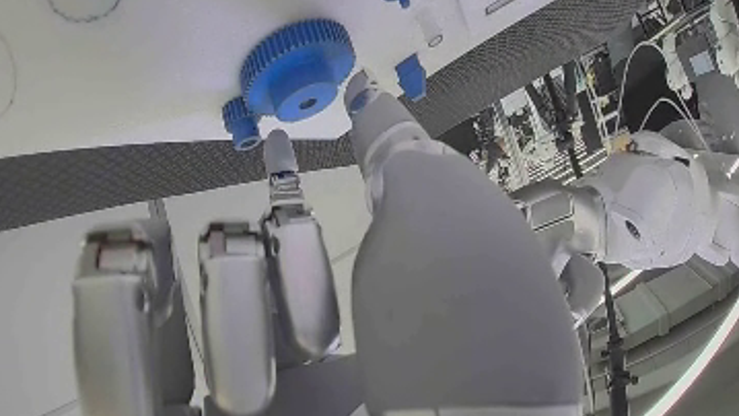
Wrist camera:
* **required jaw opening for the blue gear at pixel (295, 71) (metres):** 0.06
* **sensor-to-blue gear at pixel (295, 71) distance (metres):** 0.13
